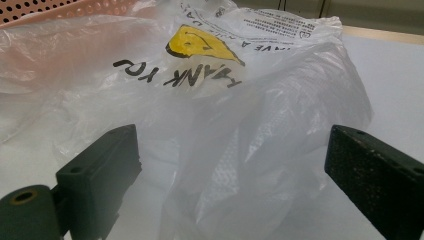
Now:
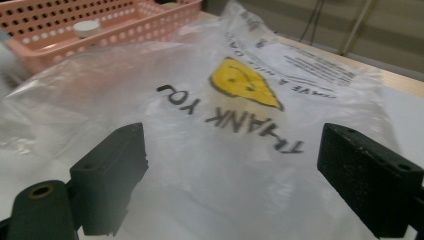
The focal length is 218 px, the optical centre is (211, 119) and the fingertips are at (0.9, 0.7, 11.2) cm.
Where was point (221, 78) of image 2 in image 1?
[177, 43]
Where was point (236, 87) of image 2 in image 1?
[192, 48]
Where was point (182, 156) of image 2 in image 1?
[140, 117]
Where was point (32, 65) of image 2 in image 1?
out of view
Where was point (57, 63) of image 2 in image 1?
out of view
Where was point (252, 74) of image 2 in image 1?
[211, 38]
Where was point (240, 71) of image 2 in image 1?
[197, 35]
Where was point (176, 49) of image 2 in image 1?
[129, 24]
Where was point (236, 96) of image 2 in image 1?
[192, 56]
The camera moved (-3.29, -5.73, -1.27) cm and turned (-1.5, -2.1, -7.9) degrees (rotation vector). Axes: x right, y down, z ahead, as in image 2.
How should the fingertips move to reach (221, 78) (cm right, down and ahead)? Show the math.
In image 1: (177, 43)
Lens distortion: small
Without the rotation = (177, 43) rotated by (1.5, 2.1, 7.9) degrees = (196, 33)
Shift in y = 33 − 78 = -45 px
Pixels from centre = 33 − 119 = -86 px
Depth = (focal length × move down − pixels from centre × move ahead) ÷ shift = (218 × (-5.73) − (-86) × (-1.27)) ÷ (-45) = (-1249.14 − 109.22) ÷ (-45) = -1358.36 ÷ (-45) = 30.2 cm
Right of the camera = (x − centre x) × depth ÷ focal length = (221 − 211) × 30.2 ÷ 218 = 1.4 cm
Down from the camera = (y − centre y) × depth ÷ focal length = (78 − 119) × 30.2 ÷ 218 = -5.7 cm
From the fingertips = (right, down, depth) − fingertips = (1.4, -5.7, 30.2) − (0.9, 0.7, 11.2) = (0.5, -6.4, 19.0) cm
Between the fingers? no
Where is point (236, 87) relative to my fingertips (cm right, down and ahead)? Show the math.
In image 1: (192, 48)
Lens distortion: small
Without the rotation = (192, 48) rotated by (1.5, 2.1, 7.9) degrees = (210, 40)
Shift in y = 40 − 87 = -47 px
Pixels from centre = 40 − 119 = -79 px
Depth = (focal length × move down − pixels from centre × move ahead) ÷ shift = (218 × (-5.73) − (-79) × (-1.27)) ÷ (-47) = (-1249.14 − 100.33) ÷ (-47) = -1349.47 ÷ (-47) = 28.7 cm
Right of the camera = (x − centre x) × depth ÷ focal length = (236 − 211) × 28.7 ÷ 218 = 3.3 cm
Down from the camera = (y − centre y) × depth ÷ focal length = (87 − 119) × 28.7 ÷ 218 = -4.2 cm
From the fingertips = (right, down, depth) − fingertips = (3.3, -4.2, 28.7) − (0.9, 0.7, 11.2) = (2.4, -4.9, 17.5) cm
Between the fingers? no
